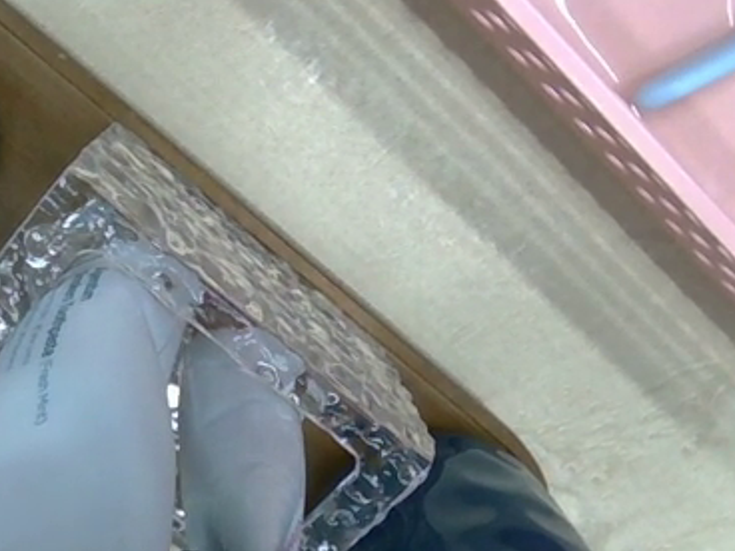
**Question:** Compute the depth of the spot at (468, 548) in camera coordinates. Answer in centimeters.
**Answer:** 20.8 cm

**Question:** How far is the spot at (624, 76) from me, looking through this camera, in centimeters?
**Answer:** 28.8 cm

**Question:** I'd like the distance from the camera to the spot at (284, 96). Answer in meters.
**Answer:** 0.273 m

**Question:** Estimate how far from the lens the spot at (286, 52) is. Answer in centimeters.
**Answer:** 27.0 cm

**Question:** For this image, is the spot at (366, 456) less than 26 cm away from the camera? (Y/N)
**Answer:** Y

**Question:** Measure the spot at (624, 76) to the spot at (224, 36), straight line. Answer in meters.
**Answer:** 0.125 m

